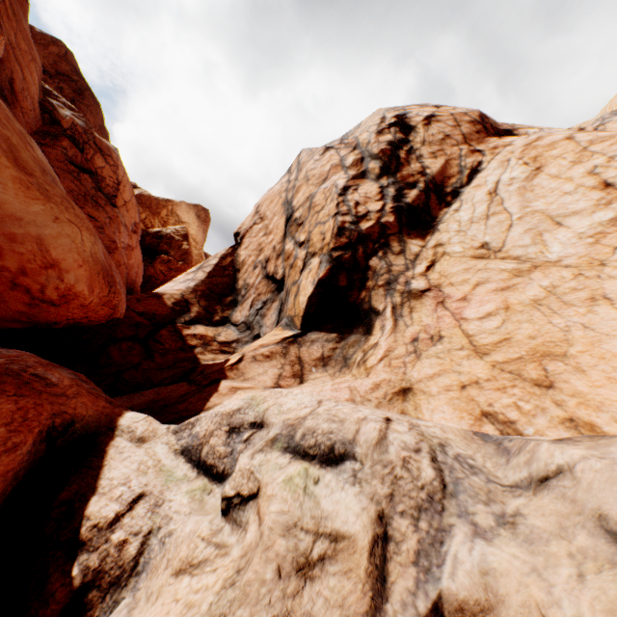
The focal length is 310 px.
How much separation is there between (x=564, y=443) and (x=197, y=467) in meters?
5.47

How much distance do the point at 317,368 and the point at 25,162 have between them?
11161 millimetres

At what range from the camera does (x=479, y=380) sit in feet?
25.3

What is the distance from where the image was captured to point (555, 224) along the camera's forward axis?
1130cm

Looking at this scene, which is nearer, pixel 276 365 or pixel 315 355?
pixel 276 365

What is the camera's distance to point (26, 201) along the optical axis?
28.4 feet

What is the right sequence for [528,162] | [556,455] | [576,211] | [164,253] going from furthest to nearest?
[164,253] > [528,162] > [576,211] > [556,455]

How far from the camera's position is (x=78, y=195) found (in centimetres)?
2030

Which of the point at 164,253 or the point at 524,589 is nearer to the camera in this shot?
the point at 524,589

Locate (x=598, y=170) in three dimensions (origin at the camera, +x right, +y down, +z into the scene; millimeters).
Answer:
(11144, -5322, 11867)

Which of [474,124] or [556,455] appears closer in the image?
[556,455]

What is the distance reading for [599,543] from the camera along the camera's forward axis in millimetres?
1684

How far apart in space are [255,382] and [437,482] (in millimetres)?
8341

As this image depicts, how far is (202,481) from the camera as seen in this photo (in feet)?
17.5

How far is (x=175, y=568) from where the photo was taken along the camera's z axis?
368 centimetres

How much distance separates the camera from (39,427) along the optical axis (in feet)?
16.9

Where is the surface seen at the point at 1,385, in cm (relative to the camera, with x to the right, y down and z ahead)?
(-502, 125, 504)

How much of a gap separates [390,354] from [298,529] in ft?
24.5

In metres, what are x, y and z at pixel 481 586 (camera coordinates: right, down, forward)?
(1.11, 1.79, 1.98)

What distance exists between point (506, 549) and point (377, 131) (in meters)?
19.7

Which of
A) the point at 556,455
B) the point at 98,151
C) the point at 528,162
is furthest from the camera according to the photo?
the point at 98,151

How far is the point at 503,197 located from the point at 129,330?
18123 mm

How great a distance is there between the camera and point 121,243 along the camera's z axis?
2430cm
